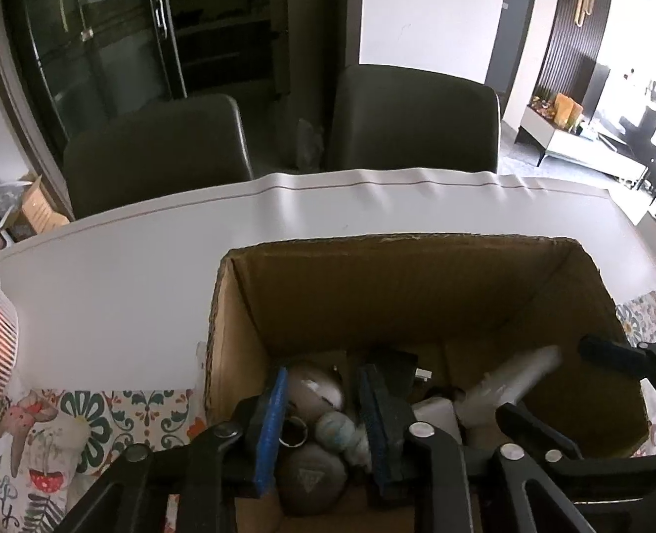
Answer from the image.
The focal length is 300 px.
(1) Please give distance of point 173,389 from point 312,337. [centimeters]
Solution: 14.9 centimeters.
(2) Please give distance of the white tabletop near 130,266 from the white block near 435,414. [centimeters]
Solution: 38.1 centimeters.
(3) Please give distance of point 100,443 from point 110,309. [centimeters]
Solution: 16.1 centimeters.
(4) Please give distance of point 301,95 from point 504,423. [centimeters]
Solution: 148.8 centimeters.
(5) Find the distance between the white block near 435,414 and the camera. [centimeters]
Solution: 18.2 centimeters.
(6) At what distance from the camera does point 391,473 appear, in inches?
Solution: 2.4 inches.
